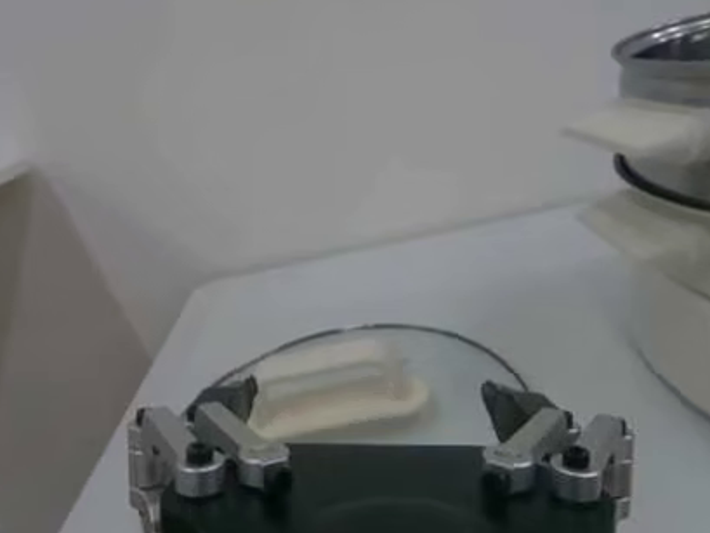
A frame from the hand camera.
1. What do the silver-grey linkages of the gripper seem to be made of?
They seem to be made of metal.
2. please estimate depth for the lid seen at 330,389
About 39.9 cm
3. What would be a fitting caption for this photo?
A robot gripper reaches toward a clear pot lid on a white tabletop, with stacked cookware at the right.
4. Tell me how far into the scene point 4,127 sits, measured from the camera.
About 68.9 cm
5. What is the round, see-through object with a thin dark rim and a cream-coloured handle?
It looks like a glass lid for a pot or pan.
